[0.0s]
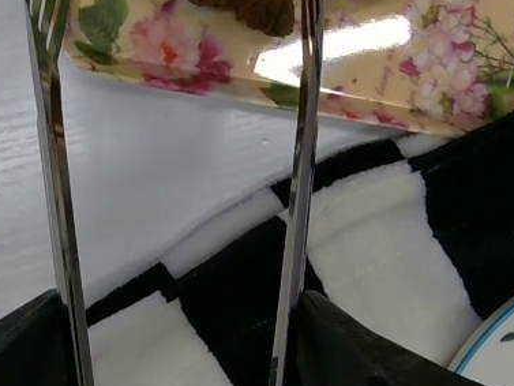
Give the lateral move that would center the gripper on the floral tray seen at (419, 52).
right: 100 mm
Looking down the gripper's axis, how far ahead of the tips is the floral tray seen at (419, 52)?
126 mm
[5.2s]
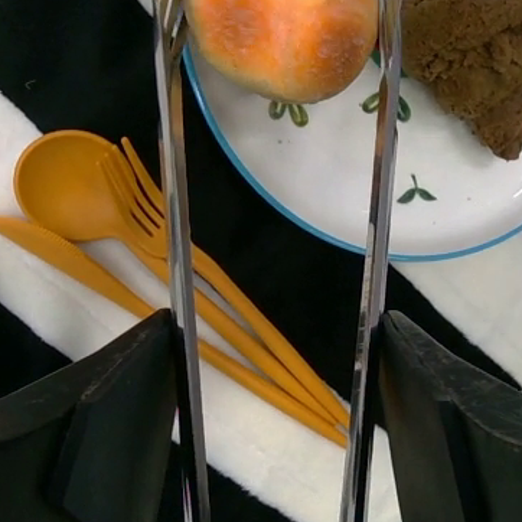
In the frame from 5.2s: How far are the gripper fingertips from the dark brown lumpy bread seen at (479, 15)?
132 mm
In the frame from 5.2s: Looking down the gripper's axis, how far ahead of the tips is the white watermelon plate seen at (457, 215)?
96 mm
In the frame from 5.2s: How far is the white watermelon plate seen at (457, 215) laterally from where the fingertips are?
right: 77 mm
